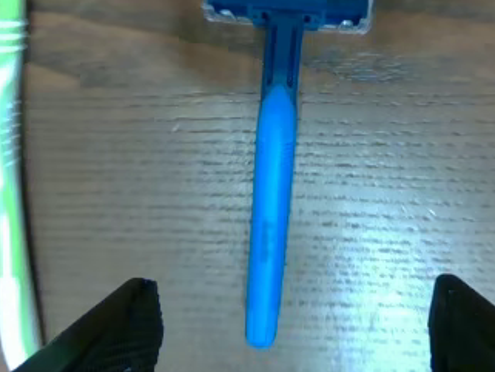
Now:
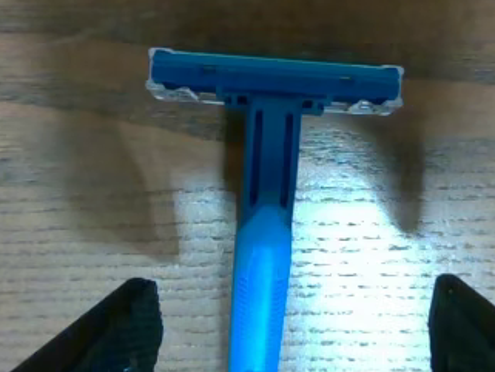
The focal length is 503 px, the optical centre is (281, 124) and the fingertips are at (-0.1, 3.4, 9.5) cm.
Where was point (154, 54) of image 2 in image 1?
out of view
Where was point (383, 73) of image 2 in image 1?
out of view
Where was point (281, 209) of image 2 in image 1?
[288, 88]
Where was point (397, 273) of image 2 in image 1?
[378, 165]
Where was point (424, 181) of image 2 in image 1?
[396, 90]
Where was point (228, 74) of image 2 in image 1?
out of view
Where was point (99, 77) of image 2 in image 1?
[169, 8]
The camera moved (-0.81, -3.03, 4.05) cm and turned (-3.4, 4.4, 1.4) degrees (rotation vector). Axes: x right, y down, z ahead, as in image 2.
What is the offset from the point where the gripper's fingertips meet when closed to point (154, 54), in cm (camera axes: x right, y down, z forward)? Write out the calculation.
Same point in image 1: out of view, so can't triangulate
Depth by eye ≈ 8.2 cm
Right of the camera = (x − centre x) × depth ÷ focal length = (154 − 281) × 8.2 ÷ 503 = -2.1 cm
Down from the camera = (y − centre y) × depth ÷ focal length = (54 − 124) × 8.2 ÷ 503 = -1.1 cm
Offset = (right, down, depth) − fingertips = (-2.1, -1.1, 8.2) − (-0.1, 3.4, 9.5) = (-2.0, -4.5, -1.3) cm
Would the fingertips close on that exact spot? no
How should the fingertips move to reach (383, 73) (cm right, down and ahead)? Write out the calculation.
Same point in image 1: out of view, so can't triangulate
Depth by eye ≈ 8.3 cm
Right of the camera = (x − centre x) × depth ÷ focal length = (383 − 281) × 8.3 ÷ 503 = 1.7 cm
Down from the camera = (y − centre y) × depth ÷ focal length = (73 − 124) × 8.3 ÷ 503 = -0.8 cm
Offset = (right, down, depth) − fingertips = (1.7, -0.8, 8.3) − (-0.1, 3.4, 9.5) = (1.8, -4.2, -1.2) cm
Would the fingertips close on that exact spot? no
